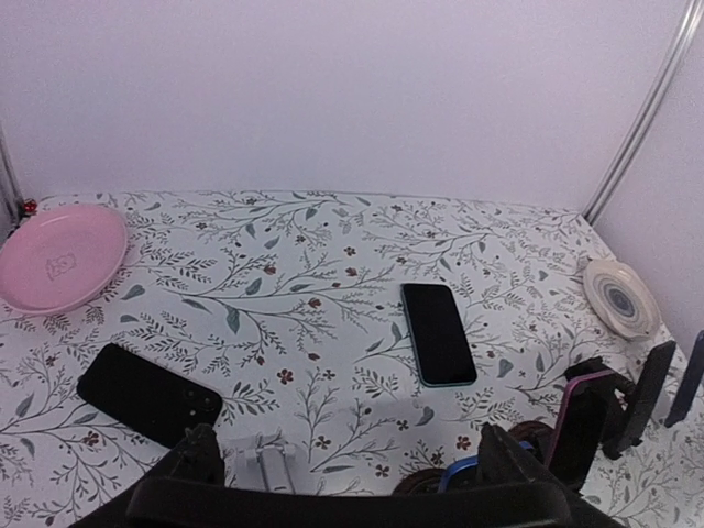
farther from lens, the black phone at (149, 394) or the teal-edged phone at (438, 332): The teal-edged phone
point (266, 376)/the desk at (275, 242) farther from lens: The desk at (275, 242)
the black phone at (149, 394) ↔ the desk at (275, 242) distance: 26.5 cm
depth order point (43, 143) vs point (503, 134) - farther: Point (503, 134)
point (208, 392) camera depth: 32.8 cm
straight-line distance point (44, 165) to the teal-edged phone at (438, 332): 63.4 cm
